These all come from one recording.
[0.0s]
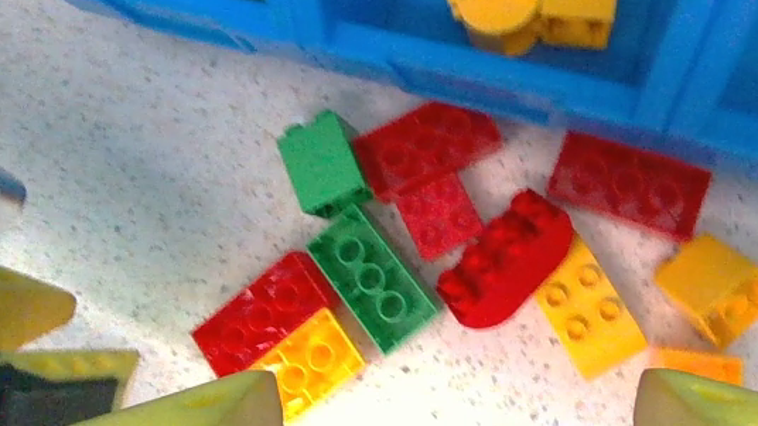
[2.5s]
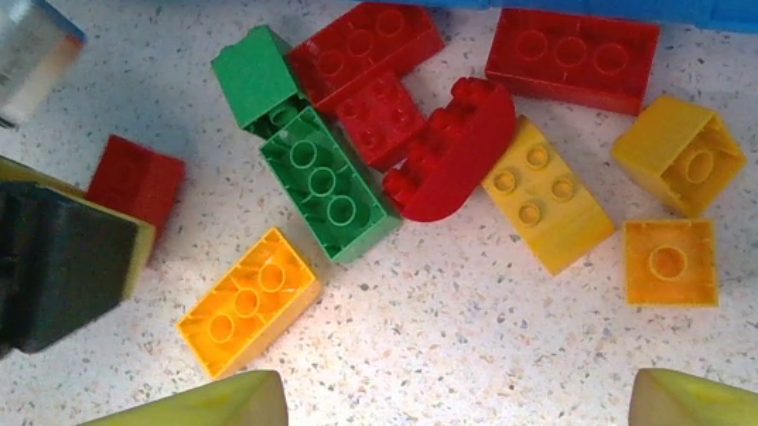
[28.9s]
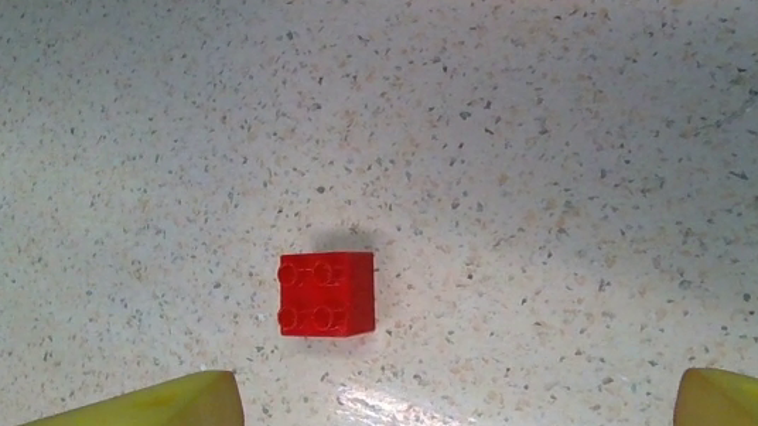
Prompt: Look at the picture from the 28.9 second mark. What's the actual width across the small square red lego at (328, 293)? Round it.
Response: 4 cm

